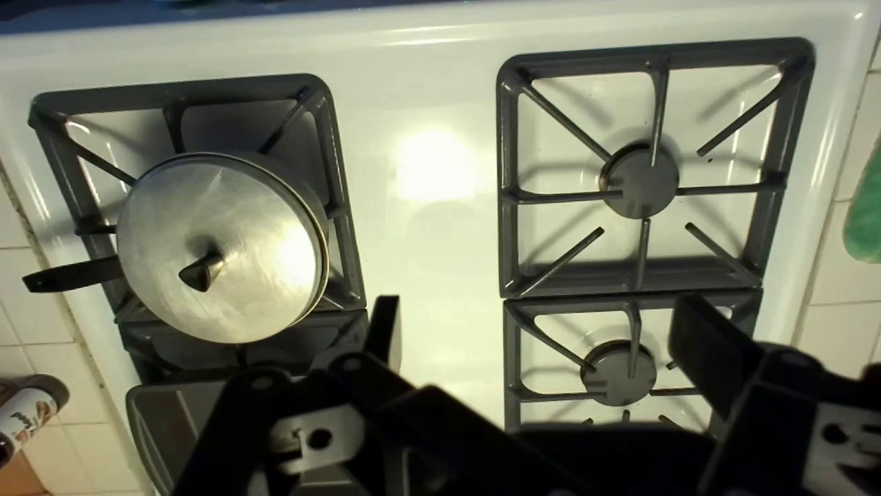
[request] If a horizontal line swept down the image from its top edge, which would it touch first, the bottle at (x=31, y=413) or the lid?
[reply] the lid
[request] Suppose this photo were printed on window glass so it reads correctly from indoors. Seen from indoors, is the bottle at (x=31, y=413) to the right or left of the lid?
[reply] left
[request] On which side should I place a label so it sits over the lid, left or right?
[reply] left
